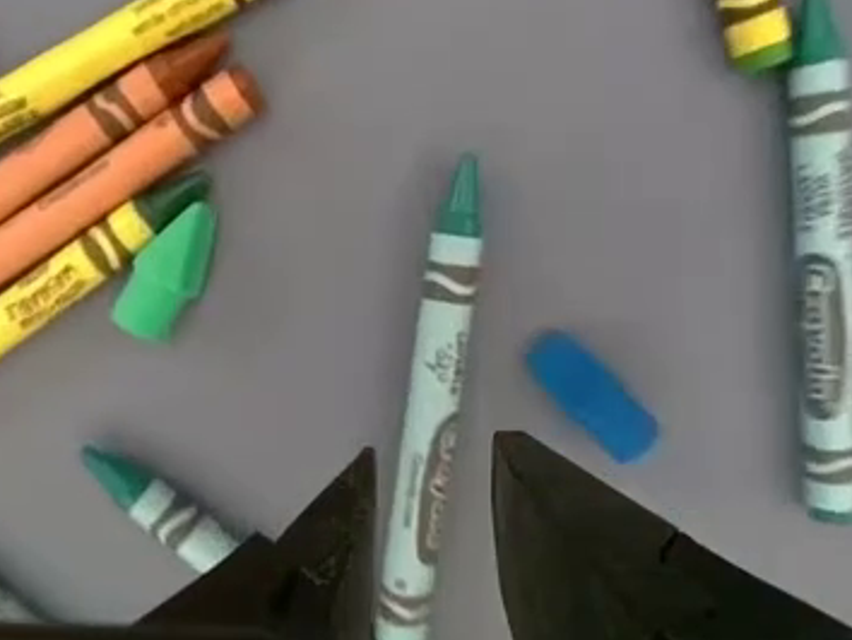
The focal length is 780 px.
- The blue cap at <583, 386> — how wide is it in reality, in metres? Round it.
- About 0.01 m across.
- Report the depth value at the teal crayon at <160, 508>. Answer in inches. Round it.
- Looks like 6 in.
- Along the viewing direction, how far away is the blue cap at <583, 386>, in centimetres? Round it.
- Looks like 13 cm.
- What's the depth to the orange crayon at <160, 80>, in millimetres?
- Close to 125 mm.
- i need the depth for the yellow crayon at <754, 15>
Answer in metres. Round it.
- Its depth is about 0.12 m.
